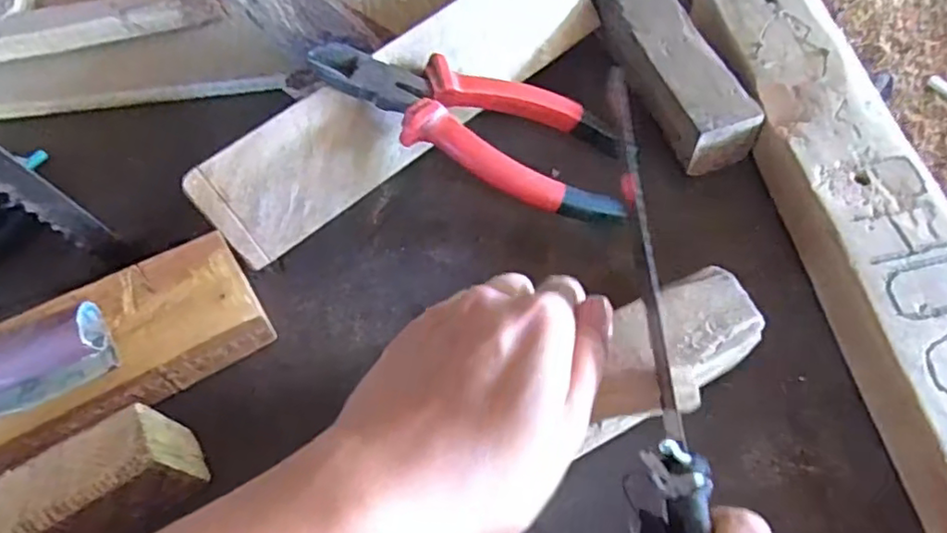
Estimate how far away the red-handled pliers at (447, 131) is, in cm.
33.7
